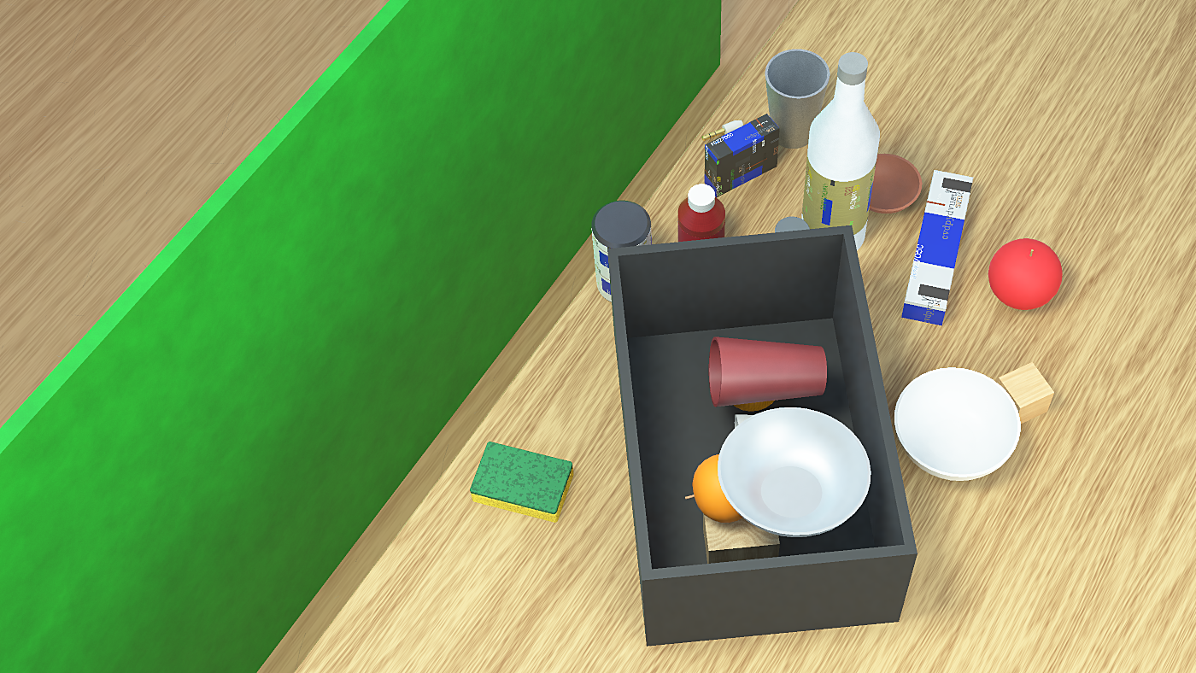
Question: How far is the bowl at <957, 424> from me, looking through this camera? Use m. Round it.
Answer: 1.8

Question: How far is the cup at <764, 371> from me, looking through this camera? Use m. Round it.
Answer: 1.7

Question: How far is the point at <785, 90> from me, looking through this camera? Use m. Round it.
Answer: 2.0

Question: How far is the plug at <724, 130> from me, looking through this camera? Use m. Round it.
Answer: 2.0

